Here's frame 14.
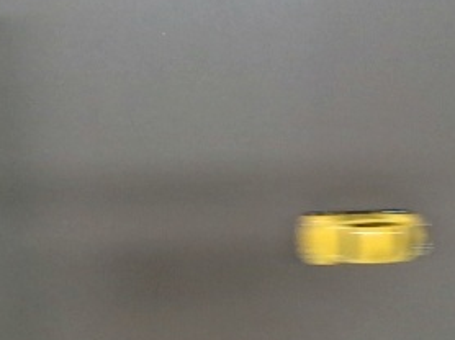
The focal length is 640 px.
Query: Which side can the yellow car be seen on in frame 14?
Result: Right.
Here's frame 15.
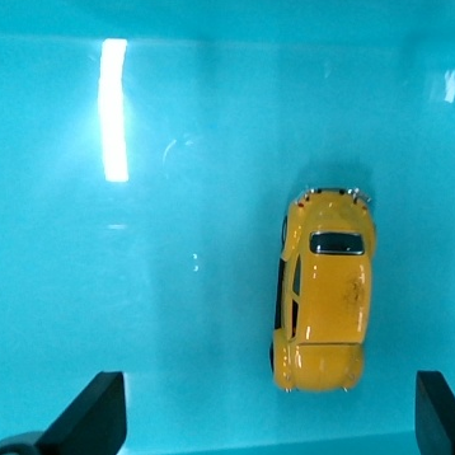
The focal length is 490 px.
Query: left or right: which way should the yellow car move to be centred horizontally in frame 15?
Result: Left.
